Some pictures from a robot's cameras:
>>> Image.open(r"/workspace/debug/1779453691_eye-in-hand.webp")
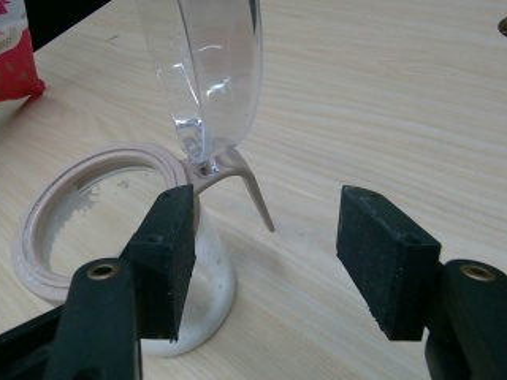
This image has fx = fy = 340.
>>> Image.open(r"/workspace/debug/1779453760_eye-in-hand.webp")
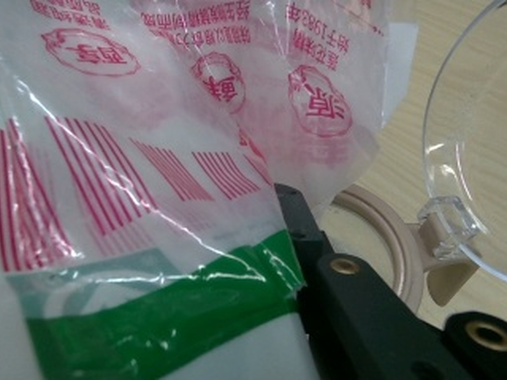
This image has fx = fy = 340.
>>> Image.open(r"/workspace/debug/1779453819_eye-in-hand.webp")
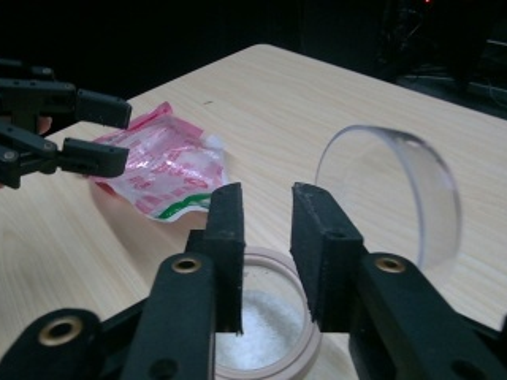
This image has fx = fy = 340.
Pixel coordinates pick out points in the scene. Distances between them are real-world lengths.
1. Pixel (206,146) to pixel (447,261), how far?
0.317 m
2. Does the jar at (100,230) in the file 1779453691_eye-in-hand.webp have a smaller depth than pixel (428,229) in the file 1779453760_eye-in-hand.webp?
no
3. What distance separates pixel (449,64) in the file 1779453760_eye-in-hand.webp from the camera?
0.119 m
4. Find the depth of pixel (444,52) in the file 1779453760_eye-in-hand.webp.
0.347 m
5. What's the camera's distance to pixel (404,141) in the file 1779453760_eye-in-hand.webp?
0.283 m
